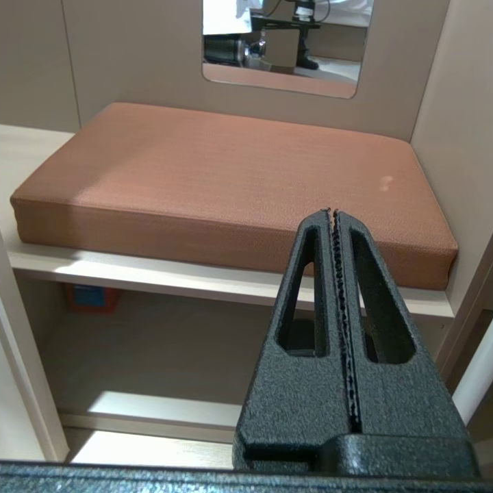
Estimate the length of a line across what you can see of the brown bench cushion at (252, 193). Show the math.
Actual size: about 64.3 cm
Opposite edges: (39, 168), (442, 216)
Size in the image = sqrt((442 - 39)^2 + (216 - 168)^2) = 406 px
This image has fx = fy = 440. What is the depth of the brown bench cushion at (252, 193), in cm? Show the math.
Distance = focal length * actual size / size in the image = 440 * 64.3 / 406 = 69.7 cm
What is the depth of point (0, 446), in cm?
72.2
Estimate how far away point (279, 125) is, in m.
0.94
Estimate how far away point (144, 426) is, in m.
0.83
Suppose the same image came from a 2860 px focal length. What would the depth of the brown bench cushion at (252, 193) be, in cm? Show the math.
Distance = focal length * actual size / size in the image = 2860 * 64.3 / 406 = 453.0 cm
